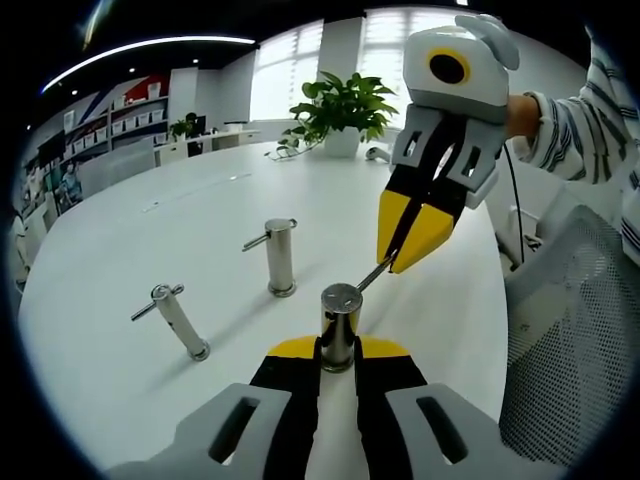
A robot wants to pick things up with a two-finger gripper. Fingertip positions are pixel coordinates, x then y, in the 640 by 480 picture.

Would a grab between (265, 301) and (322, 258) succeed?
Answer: No

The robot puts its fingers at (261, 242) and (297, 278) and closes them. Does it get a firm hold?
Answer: Yes

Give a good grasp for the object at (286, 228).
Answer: [[221, 281], [309, 245]]

